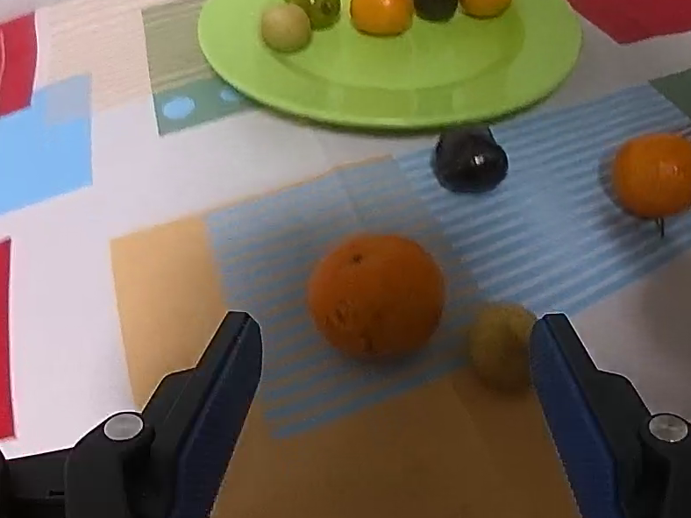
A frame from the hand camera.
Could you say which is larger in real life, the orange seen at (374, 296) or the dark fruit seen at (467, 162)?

the orange

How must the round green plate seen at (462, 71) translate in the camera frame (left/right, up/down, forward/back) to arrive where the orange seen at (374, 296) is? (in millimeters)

41 mm left, 92 mm down, 127 mm back

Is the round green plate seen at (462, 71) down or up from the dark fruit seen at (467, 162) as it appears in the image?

up

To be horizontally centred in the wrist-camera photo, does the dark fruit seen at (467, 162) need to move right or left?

left

